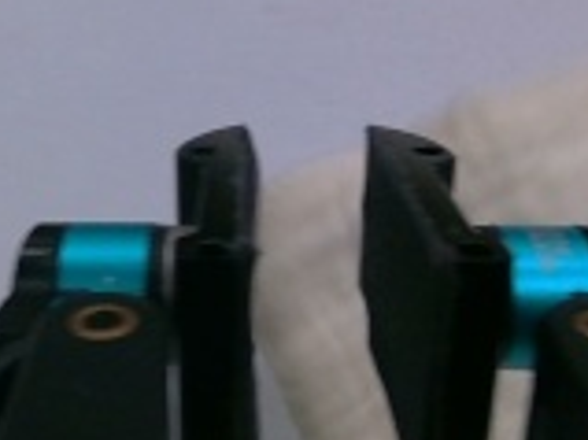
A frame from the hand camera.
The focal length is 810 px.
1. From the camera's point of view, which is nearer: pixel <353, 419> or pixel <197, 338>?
pixel <197, 338>
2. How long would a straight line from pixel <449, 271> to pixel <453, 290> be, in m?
0.002
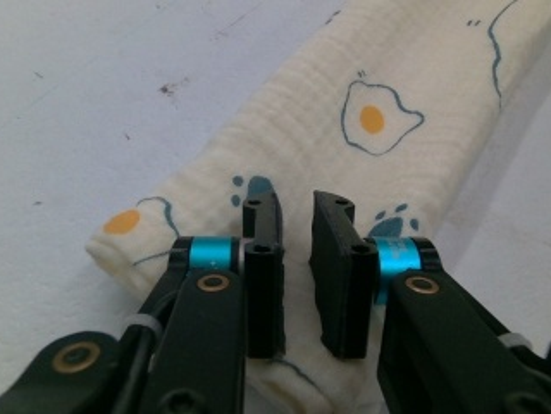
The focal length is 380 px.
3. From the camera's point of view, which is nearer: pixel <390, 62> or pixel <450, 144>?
pixel <450, 144>
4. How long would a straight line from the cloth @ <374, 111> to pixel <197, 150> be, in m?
0.068
